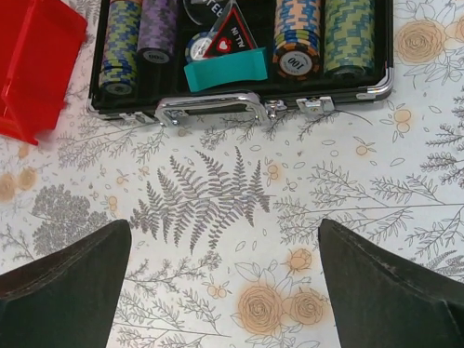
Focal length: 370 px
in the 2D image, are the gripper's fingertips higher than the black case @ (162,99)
no
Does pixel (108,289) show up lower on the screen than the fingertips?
yes
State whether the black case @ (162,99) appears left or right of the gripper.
left
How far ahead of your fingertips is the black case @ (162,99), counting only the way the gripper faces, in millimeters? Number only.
186
